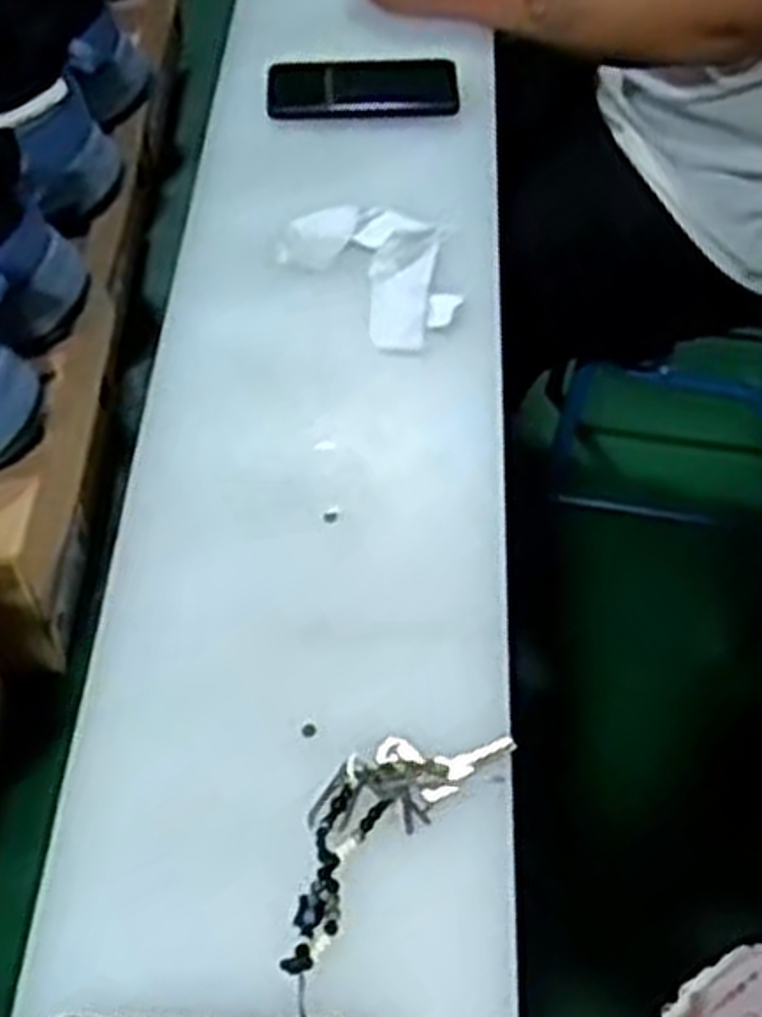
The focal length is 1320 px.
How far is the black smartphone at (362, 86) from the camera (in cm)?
112.1
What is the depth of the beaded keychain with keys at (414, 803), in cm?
68.8
